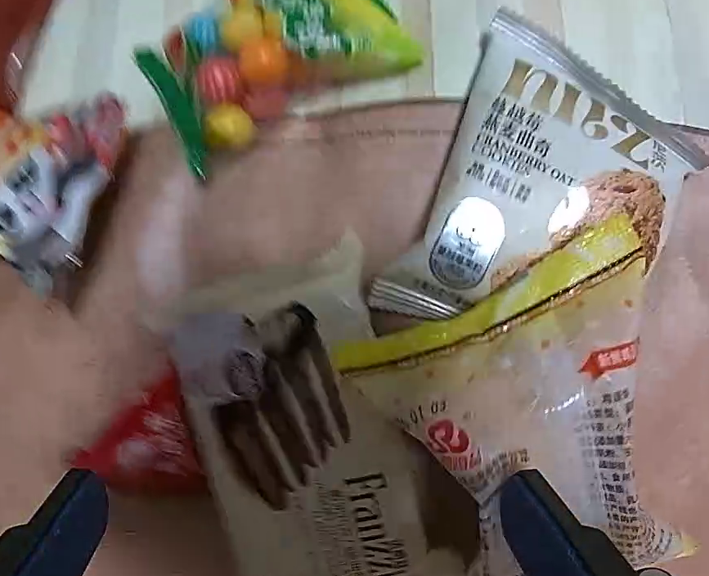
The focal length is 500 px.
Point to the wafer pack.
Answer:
(307,456)

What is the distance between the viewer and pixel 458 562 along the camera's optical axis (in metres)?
0.184

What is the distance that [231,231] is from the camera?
197 millimetres

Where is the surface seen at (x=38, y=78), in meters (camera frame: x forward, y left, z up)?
(0.203, 0.155, 0.111)

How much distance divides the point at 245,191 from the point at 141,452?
11.9 cm

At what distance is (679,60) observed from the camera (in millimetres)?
179

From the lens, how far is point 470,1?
19.1cm

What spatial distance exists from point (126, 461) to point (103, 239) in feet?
0.329

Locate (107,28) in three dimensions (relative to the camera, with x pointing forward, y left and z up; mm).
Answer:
(203, 116, 131)

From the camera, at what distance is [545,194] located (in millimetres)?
179

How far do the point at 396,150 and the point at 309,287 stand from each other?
63mm

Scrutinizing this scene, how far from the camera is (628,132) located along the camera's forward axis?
0.565 feet

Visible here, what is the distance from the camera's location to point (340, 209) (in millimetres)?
193

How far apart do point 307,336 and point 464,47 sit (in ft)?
0.440

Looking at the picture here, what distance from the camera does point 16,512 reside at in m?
0.206
